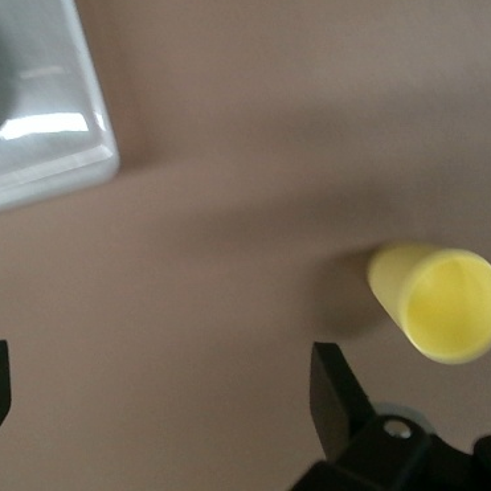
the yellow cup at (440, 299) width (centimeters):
9.7
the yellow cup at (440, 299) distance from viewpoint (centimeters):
40.8
